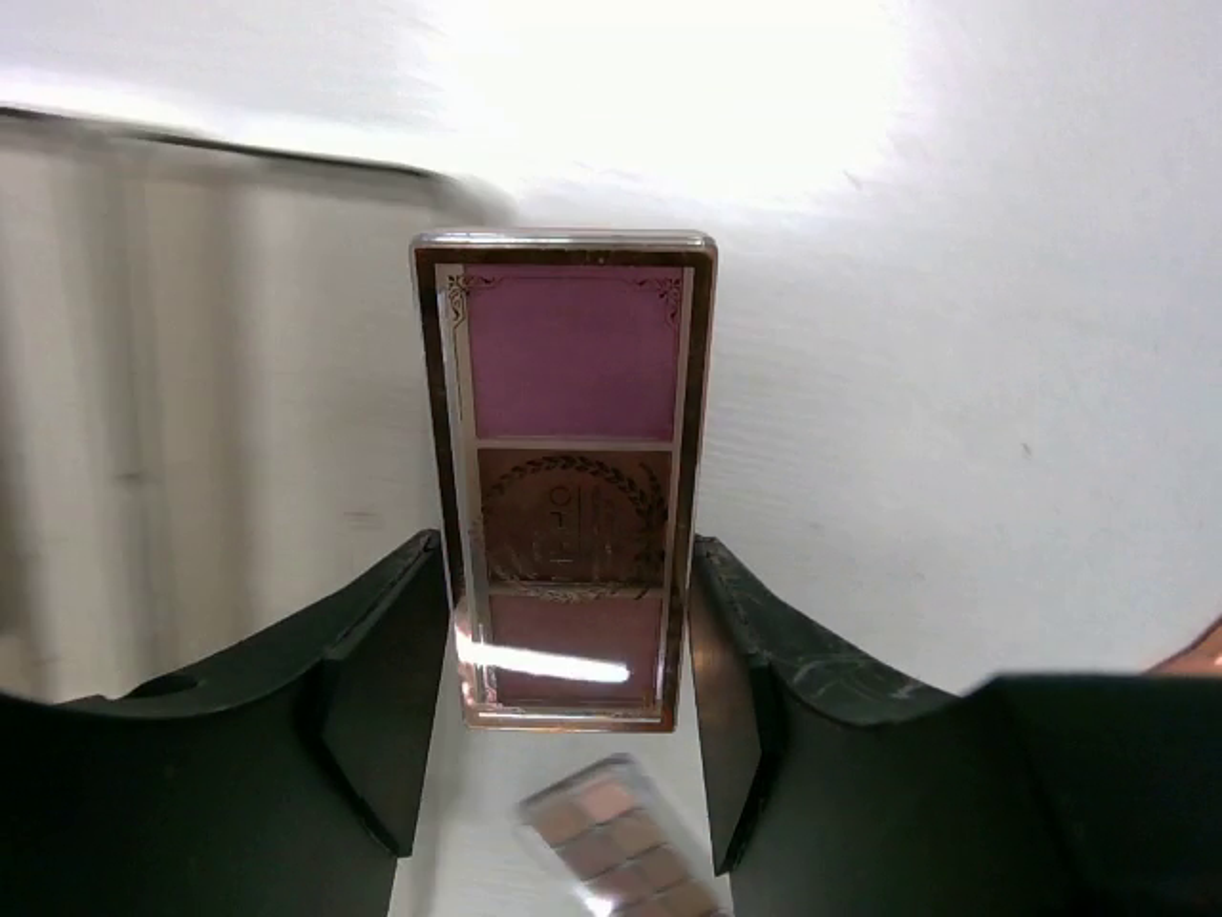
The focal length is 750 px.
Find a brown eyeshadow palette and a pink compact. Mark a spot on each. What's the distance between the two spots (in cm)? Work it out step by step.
Brown eyeshadow palette: pixel (600, 820), depth ≈ 29.0 cm
Pink compact: pixel (566, 339), depth ≈ 11.6 cm
Gap in the image plane ≈ 15.7 cm
Depth gap = 29.0 − 11.6 = 17.4 cm
Total distance = √(gap in the image plane² + depth gap²) = √(15.7² + 17.4²) = 23.4 cm
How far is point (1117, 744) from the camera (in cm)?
3.2
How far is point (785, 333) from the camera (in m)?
0.221
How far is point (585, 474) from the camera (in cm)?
12.9
